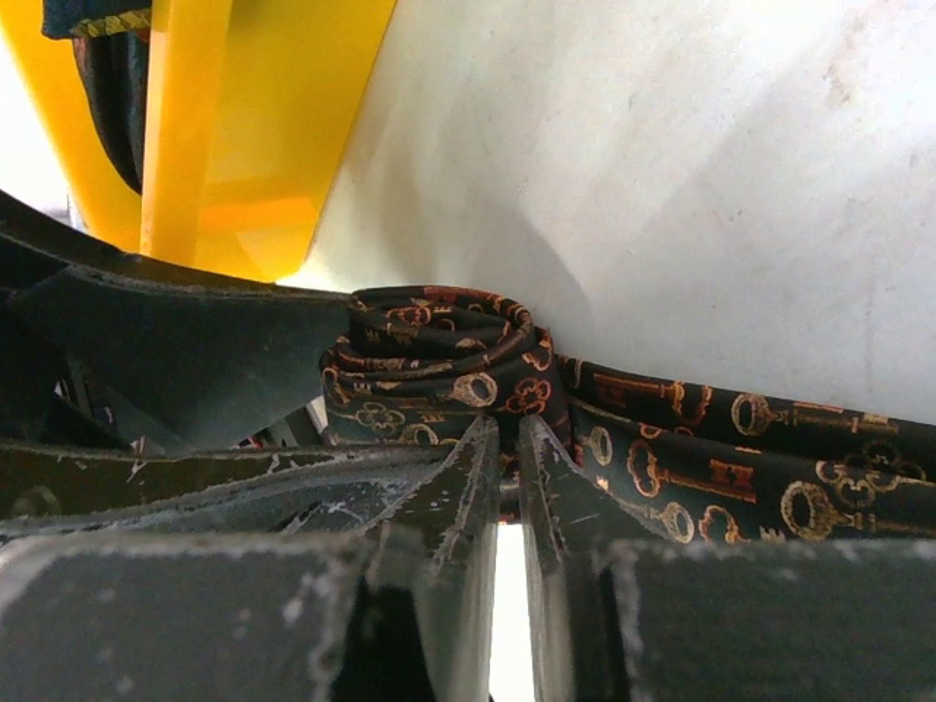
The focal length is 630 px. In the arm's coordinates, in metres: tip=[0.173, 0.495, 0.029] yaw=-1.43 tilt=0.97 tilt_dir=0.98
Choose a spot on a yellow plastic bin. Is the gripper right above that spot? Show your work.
Yellow plastic bin: pixel (261, 62)
Going straight down, the gripper lands at: (506, 427)
Gap right in the picture ≈ -0.062 m
Gap up in the picture ≈ 0.085 m
Picture right, in the arm's axes = (cos(yaw), sin(yaw)) = (cos(-1.43), sin(-1.43)) = (0.140, -0.990)
Picture up, in the arm's axes = (-sin(yaw), cos(yaw)) = (0.990, 0.140)
Move = gap right × picture right + gap up × picture up = -0.062 × (0.140, -0.990) + 0.085 × (0.990, 0.140) = (0.075, 0.073) m
Goal = tip + move = (0.173, 0.495) + (0.075, 0.073) = (0.248, 0.568) m
Distance to move = √(0.075² + 0.073²) = 0.105 m
Lined up (within 0.02 m)? 0.105 ≥ 0.02, so no
